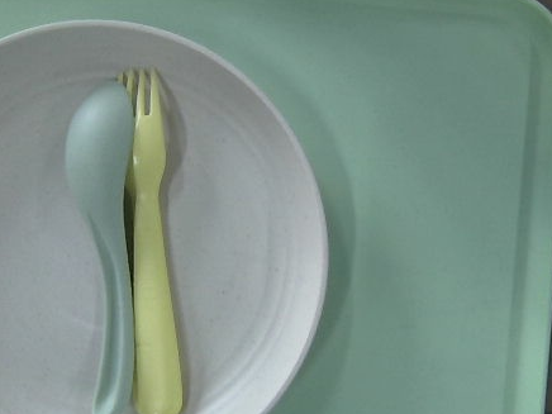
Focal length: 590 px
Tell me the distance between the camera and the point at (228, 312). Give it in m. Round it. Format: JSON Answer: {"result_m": 0.29}
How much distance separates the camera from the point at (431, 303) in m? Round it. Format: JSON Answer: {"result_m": 0.28}
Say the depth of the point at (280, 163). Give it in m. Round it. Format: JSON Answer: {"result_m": 0.28}
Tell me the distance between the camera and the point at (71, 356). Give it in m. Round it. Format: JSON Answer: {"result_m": 0.29}
